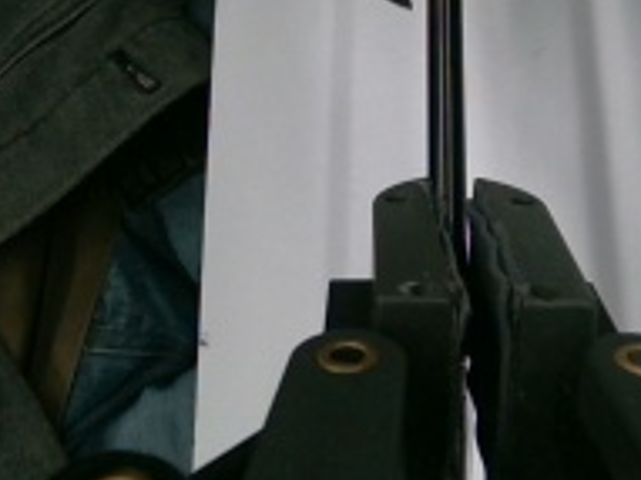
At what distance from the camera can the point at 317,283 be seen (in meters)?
0.201

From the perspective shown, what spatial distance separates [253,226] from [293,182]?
0.017 metres

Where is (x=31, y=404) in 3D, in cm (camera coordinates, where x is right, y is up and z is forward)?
(-10.7, -6.1, 28.6)

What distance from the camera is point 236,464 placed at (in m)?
0.066

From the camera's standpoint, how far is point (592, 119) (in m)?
0.194

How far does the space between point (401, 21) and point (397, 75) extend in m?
0.019

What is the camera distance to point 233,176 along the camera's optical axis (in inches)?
8.58

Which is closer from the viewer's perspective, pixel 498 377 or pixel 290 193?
pixel 498 377

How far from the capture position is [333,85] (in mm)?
218

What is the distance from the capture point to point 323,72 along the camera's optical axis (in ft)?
0.721

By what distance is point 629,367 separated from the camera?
6.7cm

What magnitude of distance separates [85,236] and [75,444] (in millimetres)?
83

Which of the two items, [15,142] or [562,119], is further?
[15,142]

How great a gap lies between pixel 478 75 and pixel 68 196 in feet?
0.582

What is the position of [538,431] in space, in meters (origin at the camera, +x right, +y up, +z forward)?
(0.023, -0.020, 0.078)

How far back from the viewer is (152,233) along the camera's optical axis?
1.089ft
